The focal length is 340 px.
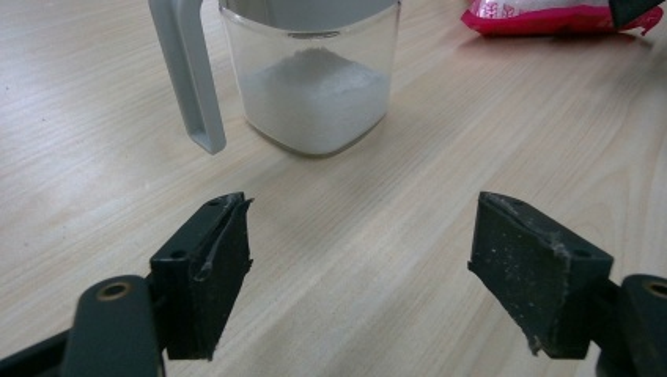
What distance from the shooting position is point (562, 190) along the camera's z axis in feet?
0.547

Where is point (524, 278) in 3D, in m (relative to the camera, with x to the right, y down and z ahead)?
(0.043, 0.020, 0.076)

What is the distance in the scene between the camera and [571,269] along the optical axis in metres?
0.063

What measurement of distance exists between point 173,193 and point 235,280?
0.096 m

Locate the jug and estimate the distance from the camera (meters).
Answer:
[315,87], 0.150 meters

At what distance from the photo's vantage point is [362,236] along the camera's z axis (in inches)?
5.85

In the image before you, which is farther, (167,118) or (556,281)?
(167,118)

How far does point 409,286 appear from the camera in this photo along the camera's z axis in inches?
5.23

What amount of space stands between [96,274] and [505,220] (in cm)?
14.9

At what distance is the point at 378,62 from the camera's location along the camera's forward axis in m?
0.162

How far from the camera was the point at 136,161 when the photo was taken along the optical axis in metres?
0.181

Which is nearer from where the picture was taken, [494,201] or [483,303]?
[494,201]

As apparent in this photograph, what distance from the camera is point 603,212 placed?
0.516 feet

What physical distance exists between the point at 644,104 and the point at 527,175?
11.7cm

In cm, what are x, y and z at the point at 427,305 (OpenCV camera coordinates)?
(3.5, 4.4, 12.8)

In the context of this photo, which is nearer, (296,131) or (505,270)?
(505,270)

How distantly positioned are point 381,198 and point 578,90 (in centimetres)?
17.1

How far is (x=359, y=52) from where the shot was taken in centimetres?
14.7
